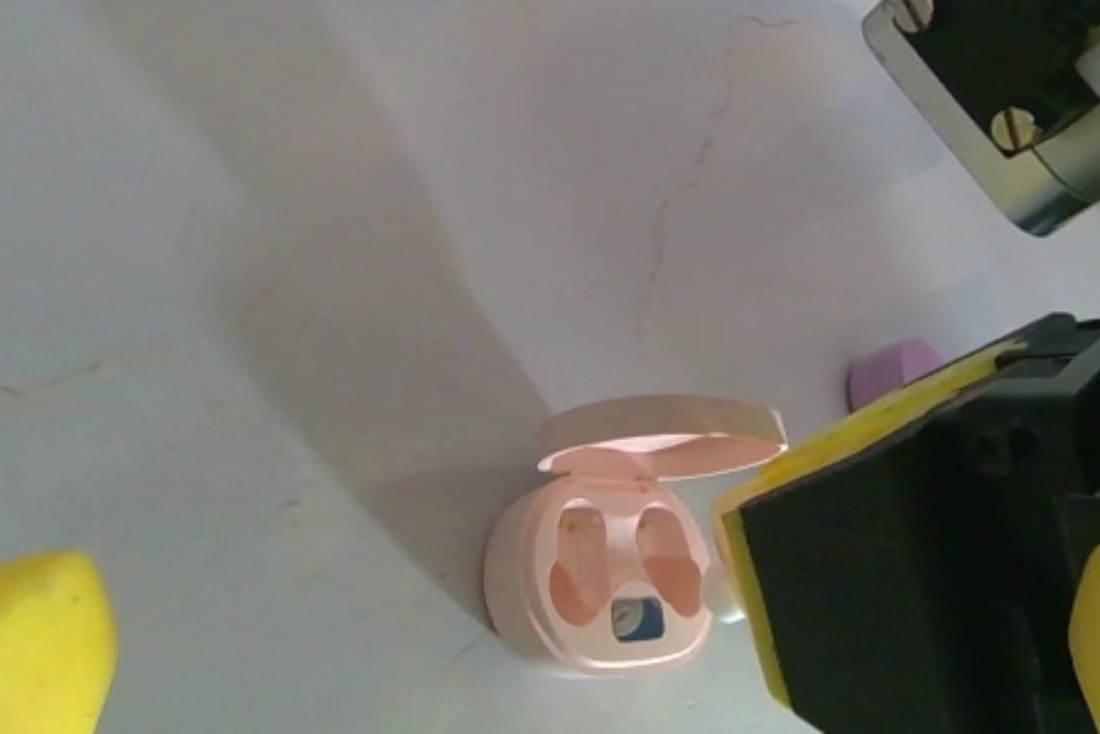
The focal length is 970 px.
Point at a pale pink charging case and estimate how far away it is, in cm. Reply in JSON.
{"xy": [597, 558], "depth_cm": 20.1}
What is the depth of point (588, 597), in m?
0.195
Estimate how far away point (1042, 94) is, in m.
0.114
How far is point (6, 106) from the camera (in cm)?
16.7
